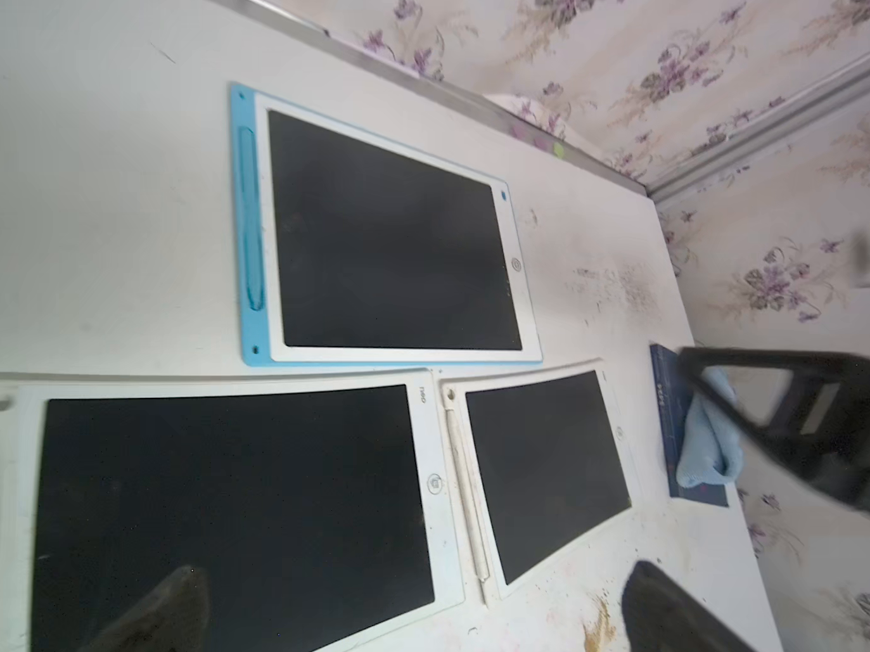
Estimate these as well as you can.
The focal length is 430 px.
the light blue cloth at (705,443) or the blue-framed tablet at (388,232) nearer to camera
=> The blue-framed tablet.
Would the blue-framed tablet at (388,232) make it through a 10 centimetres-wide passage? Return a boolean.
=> False
